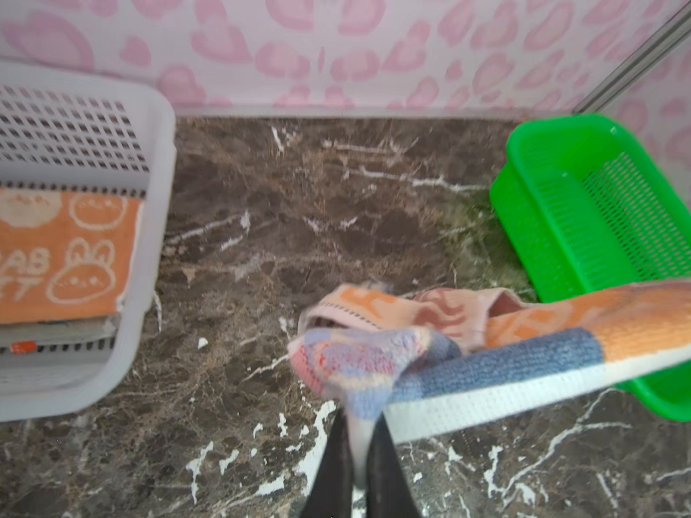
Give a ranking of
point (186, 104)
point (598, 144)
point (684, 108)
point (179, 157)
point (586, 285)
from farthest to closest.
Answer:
point (684, 108)
point (598, 144)
point (186, 104)
point (179, 157)
point (586, 285)

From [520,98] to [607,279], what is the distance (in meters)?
0.356

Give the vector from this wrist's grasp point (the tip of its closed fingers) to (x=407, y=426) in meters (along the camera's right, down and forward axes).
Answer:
(0.018, 0.002, 0.003)

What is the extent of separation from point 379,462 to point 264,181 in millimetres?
375

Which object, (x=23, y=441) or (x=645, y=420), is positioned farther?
(x=645, y=420)

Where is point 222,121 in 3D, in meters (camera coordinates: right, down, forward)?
(-0.172, -0.181, 0.414)

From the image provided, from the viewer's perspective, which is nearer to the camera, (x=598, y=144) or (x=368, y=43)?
(x=368, y=43)

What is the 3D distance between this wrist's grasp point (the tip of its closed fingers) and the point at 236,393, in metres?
0.254

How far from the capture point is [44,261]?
27.9cm

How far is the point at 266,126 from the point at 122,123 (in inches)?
6.85

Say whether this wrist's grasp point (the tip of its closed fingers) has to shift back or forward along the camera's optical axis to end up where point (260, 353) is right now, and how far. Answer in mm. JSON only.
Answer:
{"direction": "forward", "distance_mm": 230}

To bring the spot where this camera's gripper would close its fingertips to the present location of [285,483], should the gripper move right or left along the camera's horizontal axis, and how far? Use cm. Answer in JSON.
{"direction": "left", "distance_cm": 6.1}

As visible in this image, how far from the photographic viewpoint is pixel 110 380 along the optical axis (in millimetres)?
203

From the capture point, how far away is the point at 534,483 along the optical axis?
33.4cm

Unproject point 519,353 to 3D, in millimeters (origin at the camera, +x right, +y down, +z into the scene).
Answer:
(62, 31, 101)

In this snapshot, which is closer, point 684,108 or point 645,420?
point 645,420

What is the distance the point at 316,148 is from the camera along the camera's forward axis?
0.430 meters

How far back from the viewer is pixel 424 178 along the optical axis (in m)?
0.454

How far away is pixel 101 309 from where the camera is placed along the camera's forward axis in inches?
10.56

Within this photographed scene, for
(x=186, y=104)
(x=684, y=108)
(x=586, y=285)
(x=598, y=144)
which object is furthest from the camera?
(x=684, y=108)

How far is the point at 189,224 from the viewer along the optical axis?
356 millimetres

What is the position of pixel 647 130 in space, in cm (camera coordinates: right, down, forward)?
(58.8, -23.4, 54.0)

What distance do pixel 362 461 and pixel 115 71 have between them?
495 mm

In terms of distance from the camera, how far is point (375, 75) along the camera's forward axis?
0.453m

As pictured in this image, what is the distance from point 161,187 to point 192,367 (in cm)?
17.0

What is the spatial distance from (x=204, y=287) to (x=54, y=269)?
0.126 metres

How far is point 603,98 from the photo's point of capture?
57.9 cm
